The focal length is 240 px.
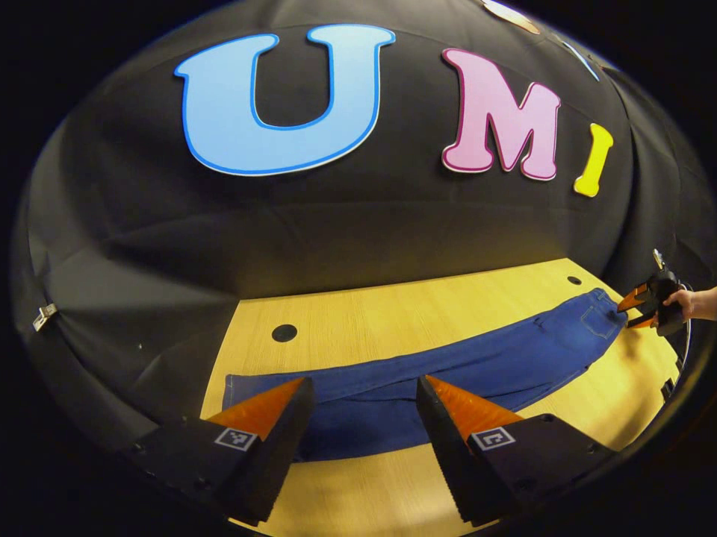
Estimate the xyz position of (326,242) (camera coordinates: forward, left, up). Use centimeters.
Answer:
(44.0, 5.9, 5.5)

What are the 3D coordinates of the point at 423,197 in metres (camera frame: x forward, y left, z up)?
(0.395, -0.114, 0.144)

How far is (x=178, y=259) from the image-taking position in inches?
15.44

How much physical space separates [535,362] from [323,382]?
38.1cm

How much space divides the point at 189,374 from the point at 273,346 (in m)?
0.242

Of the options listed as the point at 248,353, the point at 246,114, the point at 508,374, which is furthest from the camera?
the point at 248,353

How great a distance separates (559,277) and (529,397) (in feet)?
1.565

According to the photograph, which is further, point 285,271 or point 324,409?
point 285,271

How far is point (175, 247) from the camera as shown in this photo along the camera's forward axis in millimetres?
371

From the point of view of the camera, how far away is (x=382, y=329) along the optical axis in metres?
0.458

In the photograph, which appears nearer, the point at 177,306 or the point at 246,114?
the point at 246,114

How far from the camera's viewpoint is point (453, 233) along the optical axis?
1.537 feet

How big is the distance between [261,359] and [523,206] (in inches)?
26.19

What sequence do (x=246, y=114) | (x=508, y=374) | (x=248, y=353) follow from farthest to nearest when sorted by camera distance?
(x=248, y=353) > (x=508, y=374) > (x=246, y=114)

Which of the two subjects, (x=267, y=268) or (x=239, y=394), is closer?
(x=239, y=394)

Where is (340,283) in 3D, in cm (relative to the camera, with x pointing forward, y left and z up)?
(53.6, 4.0, -3.7)

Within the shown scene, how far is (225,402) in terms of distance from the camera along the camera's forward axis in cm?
30.3

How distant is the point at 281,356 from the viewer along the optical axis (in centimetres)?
41.0

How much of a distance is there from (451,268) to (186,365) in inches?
27.65

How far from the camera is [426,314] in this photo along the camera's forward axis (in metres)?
0.484

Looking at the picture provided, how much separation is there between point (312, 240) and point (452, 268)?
13.50 inches

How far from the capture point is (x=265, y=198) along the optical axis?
347 millimetres

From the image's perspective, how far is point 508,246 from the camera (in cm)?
52.2
